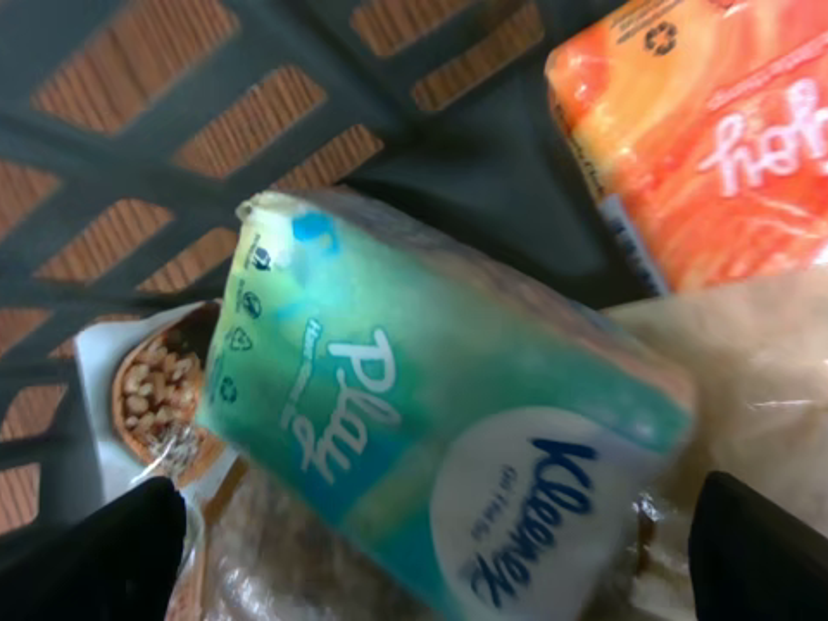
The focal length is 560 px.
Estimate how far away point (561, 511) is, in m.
0.073
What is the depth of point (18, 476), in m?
0.134
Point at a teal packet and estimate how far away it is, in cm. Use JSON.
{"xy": [459, 413], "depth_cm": 7.4}
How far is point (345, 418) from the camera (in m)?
0.082
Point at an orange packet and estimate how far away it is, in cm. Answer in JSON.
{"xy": [766, 112], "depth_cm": 8.4}
